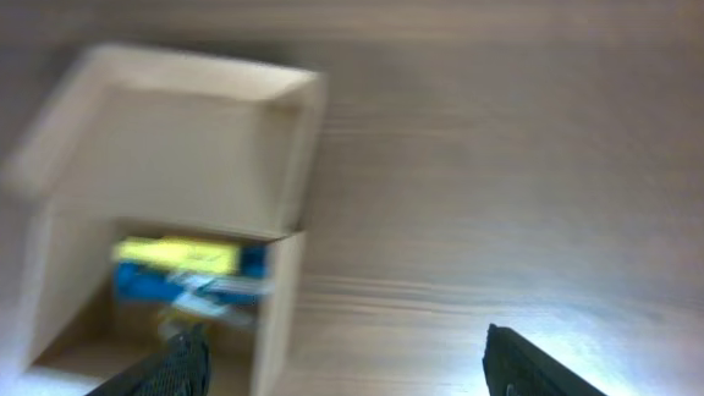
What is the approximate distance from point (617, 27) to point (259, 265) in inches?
16.62

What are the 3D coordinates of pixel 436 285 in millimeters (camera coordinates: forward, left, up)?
(394, -85, -87)

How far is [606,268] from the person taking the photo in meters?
0.389

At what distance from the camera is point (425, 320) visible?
0.394m

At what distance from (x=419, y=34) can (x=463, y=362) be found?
33.0 centimetres

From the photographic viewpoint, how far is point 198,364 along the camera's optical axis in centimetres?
8.7

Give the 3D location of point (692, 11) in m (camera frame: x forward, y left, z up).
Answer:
(0.388, -0.333, 0.182)

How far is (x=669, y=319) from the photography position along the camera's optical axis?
0.386m

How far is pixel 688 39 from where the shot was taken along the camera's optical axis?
1.272ft

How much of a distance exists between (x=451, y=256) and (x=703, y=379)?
0.272m

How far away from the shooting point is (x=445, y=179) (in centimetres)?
39.5

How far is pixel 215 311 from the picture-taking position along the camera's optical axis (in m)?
0.389

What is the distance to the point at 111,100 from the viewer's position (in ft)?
1.167

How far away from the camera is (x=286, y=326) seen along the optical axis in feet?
1.306

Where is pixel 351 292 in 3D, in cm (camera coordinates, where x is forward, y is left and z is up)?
(39.7, 0.0, -9.5)

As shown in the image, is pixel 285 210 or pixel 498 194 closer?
pixel 285 210

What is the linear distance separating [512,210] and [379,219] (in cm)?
13.2

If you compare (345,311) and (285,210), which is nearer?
(285,210)

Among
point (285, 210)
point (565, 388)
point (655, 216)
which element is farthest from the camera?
point (655, 216)

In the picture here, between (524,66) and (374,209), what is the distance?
20.6cm

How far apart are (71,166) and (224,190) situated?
0.127m

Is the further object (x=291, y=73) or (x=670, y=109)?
(x=670, y=109)

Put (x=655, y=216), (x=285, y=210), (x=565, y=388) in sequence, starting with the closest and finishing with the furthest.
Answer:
(x=565, y=388) → (x=285, y=210) → (x=655, y=216)
